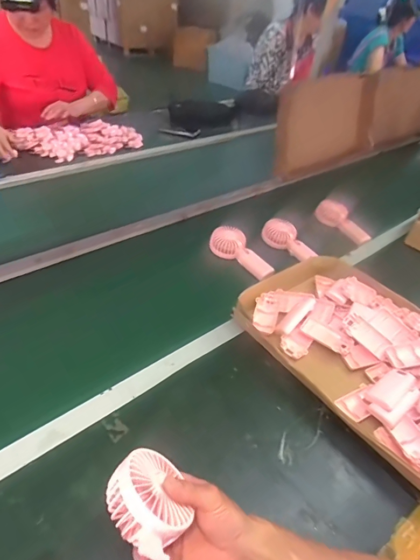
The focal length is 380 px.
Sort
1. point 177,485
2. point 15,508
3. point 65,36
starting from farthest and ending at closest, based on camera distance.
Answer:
point 65,36 → point 15,508 → point 177,485

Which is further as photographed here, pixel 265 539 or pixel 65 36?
pixel 65 36

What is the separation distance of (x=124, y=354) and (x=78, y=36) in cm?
119.9

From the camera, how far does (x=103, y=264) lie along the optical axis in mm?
979

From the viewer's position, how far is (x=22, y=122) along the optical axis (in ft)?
4.608

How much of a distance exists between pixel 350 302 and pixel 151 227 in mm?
528

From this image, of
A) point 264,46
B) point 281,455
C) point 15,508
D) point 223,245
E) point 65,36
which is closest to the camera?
point 15,508

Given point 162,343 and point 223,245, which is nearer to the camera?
point 223,245

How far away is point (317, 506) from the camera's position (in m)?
0.490

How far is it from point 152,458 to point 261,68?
230.0 cm

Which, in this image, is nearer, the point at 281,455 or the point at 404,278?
the point at 281,455

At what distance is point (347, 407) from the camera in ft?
1.962

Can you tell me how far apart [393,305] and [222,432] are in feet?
1.492

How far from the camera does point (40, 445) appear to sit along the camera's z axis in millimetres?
519

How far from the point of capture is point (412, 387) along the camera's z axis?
60.9cm

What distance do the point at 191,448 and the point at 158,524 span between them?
7.81 inches

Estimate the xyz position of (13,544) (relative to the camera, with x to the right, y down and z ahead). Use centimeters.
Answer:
(-22.6, 30.3, 43.1)

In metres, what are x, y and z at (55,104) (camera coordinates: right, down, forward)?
(-0.550, -0.623, 1.335)

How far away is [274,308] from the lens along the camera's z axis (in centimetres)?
75.1

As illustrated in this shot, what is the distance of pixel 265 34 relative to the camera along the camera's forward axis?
6.901 feet

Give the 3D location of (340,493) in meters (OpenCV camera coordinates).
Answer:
(0.176, 0.288, 0.507)

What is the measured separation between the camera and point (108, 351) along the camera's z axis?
1016 millimetres

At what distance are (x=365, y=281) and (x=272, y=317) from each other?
23.7 cm
